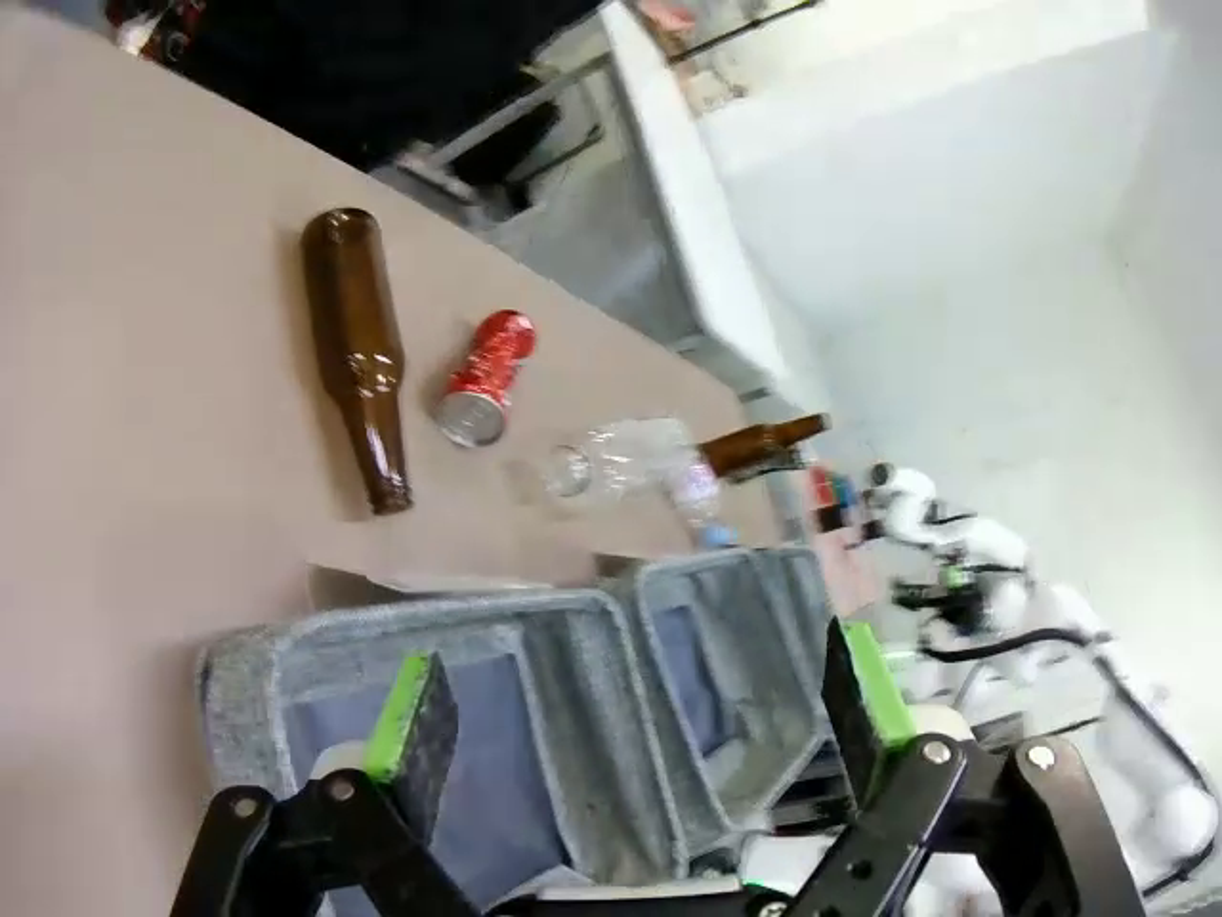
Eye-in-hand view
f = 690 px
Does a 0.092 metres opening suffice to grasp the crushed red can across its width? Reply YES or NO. YES.
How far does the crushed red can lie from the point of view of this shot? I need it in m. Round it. About 0.49 metres.
